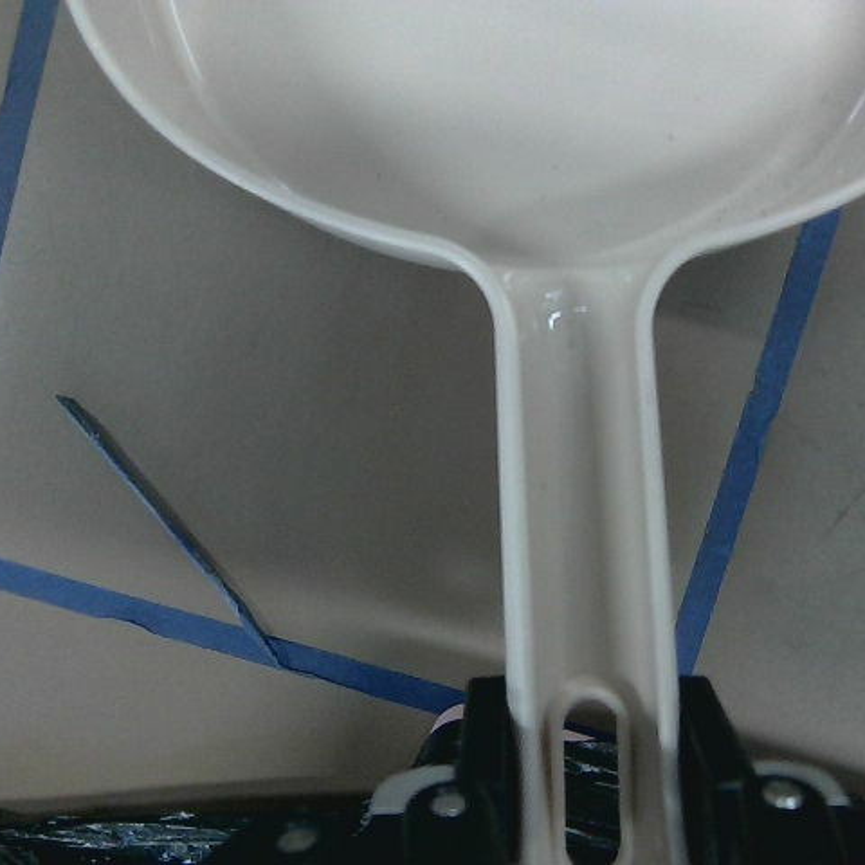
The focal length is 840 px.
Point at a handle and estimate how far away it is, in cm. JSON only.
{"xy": [588, 611], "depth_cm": 15.1}
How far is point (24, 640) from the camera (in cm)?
26.1
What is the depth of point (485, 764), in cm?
12.1
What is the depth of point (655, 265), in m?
0.158
